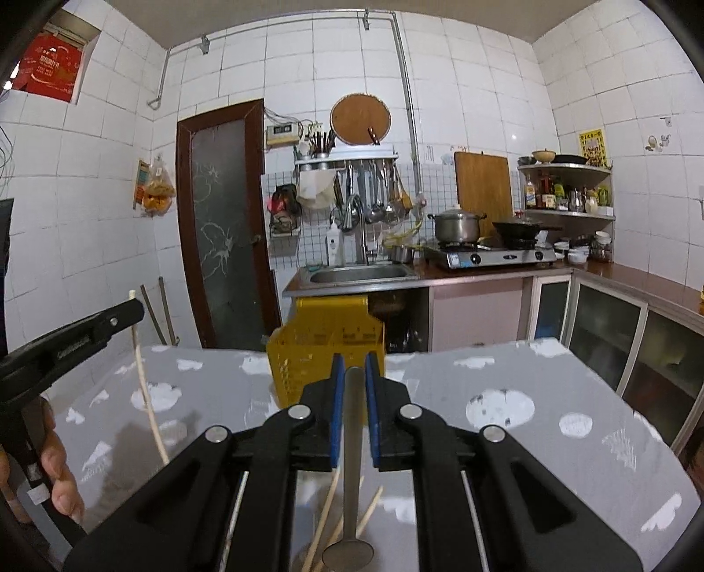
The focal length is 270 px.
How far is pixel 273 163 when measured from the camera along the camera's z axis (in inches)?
57.34

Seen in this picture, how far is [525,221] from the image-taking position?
4.004ft

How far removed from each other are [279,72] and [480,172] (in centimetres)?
147.1

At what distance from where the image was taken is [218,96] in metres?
1.302

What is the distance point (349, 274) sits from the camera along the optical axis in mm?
1337

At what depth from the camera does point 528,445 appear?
0.247 meters

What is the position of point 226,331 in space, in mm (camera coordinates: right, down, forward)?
(-881, 300, 1736)

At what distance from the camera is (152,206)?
1.357 metres

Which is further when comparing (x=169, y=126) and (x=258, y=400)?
(x=169, y=126)

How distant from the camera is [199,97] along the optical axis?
1285 mm

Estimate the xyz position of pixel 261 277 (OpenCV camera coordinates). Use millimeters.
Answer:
(-571, -70, 1630)

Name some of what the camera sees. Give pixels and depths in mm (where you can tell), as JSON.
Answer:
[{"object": "grey patterned table", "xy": [528, 418], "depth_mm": 294}, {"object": "metal spoon", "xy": [352, 440]}]

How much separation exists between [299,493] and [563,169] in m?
2.033

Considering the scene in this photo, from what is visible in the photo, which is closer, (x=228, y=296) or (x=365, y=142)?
(x=365, y=142)

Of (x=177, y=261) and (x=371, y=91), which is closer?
(x=371, y=91)

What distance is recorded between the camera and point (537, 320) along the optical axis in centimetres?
118.7

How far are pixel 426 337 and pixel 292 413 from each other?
3.914 ft

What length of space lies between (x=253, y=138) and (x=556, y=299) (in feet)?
6.563
